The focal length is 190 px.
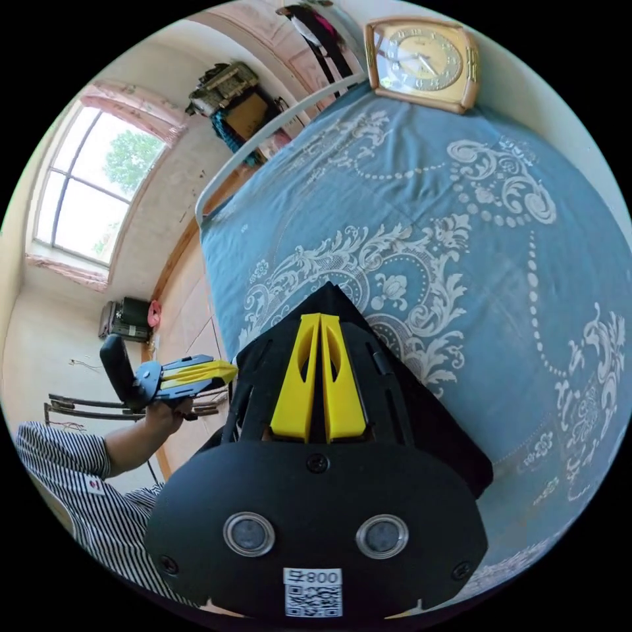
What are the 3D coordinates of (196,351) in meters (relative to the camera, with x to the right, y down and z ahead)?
(-1.303, 0.317, 1.698)

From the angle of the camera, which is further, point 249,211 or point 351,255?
point 249,211

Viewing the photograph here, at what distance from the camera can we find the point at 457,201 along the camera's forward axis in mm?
232

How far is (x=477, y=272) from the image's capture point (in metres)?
0.210

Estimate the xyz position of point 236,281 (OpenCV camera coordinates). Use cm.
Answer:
(-22.2, -10.7, 46.0)

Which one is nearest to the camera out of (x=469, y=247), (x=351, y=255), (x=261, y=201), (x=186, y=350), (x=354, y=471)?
(x=354, y=471)

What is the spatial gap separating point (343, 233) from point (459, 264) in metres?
0.213

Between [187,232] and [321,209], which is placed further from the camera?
[187,232]

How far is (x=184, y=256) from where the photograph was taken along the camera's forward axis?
8.434 feet

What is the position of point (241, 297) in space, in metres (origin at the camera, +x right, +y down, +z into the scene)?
(-0.193, -0.059, 0.435)

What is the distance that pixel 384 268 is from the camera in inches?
11.13

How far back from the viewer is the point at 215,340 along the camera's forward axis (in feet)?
5.015

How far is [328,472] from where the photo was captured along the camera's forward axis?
0.142 ft

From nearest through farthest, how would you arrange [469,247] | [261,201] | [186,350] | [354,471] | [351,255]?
[354,471] → [469,247] → [351,255] → [261,201] → [186,350]

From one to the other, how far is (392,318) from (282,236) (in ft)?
1.032

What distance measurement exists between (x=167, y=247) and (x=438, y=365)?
390.1 centimetres

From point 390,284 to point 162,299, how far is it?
4.041m

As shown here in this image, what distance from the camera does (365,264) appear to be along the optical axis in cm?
30.0

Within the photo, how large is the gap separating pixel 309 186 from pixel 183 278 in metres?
2.877

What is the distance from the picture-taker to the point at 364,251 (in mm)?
305

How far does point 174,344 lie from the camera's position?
210.3 centimetres

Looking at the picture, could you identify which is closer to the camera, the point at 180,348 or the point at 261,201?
the point at 261,201

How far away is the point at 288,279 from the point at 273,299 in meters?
0.053
